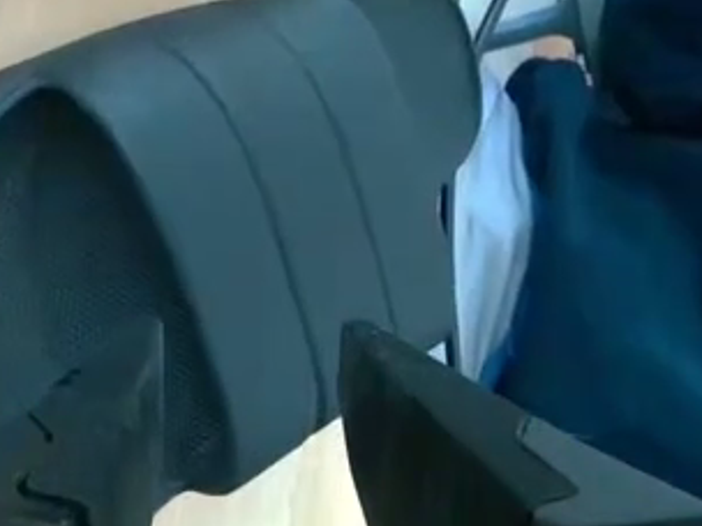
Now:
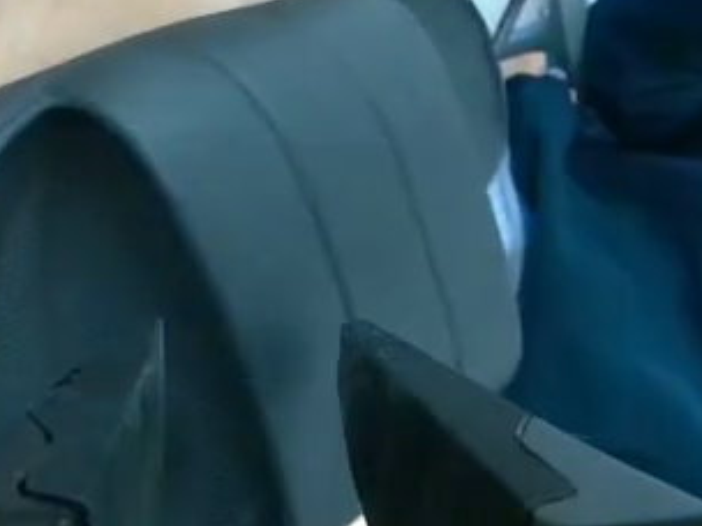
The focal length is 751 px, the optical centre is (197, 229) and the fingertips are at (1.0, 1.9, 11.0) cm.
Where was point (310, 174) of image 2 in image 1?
[259, 155]
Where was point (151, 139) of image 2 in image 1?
[119, 122]
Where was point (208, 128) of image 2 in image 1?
[171, 112]
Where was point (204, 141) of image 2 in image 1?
[166, 125]
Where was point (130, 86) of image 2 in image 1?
[104, 73]
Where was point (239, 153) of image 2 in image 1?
[197, 136]
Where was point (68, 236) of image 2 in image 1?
[54, 198]
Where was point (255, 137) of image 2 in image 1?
[211, 122]
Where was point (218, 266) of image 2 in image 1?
[177, 226]
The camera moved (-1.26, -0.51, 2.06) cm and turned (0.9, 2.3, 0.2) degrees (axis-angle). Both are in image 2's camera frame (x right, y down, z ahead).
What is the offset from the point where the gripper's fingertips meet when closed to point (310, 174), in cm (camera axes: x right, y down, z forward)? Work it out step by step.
In image 1: (259, 155)
Lens distortion: small
Without the rotation = (259, 155) rotated by (-0.9, -2.3, -0.2) degrees = (228, 167)
Parallax in x = 228 − 310 = -82 px
Pixels from centre = 228 − 197 = 31 px
Depth = (focal length × move right − pixels from centre × move ahead) ÷ parallax = (751 × (-1.26) − 31 × 2.06) ÷ (-82) = (-946.26 − 63.86) ÷ (-82) = -1010.12 ÷ (-82) = 12.3 cm
Right of the camera = (x − centre x) × depth ÷ focal length = (310 − 197) × 12.3 ÷ 751 = 1.9 cm
Down from the camera = (y − centre y) × depth ÷ focal length = (174 − 229) × 12.3 ÷ 751 = -0.9 cm
Offset = (right, down, depth) − fingertips = (1.9, -0.9, 12.3) − (1.0, 1.9, 11.0) = (0.9, -2.8, 1.3) cm
If I closed now, would that point be between the fingertips? no
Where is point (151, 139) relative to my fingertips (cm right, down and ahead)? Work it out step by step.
In image 1: (119, 122)
Lens distortion: small
Without the rotation = (119, 122) rotated by (-0.9, -2.3, -0.2) degrees = (88, 134)
Parallax in x = 88 − 151 = -63 px
Pixels from centre = 88 − 197 = -109 px
Depth = (focal length × move right − pixels from centre × move ahead) ÷ parallax = (751 × (-1.26) − (-109) × 2.06) ÷ (-63) = (-946.26 − (-224.54)) ÷ (-63) = -721.72 ÷ (-63) = 11.5 cm
Right of the camera = (x − centre x) × depth ÷ focal length = (151 − 197) × 11.5 ÷ 751 = -0.7 cm
Down from the camera = (y − centre y) × depth ÷ focal length = (139 − 229) × 11.5 ÷ 751 = -1.4 cm
Offset = (right, down, depth) − fingertips = (-0.7, -1.4, 11.5) − (1.0, 1.9, 11.0) = (-1.7, -3.3, 0.5) cm
If I closed now, would that point be between the fingertips? no
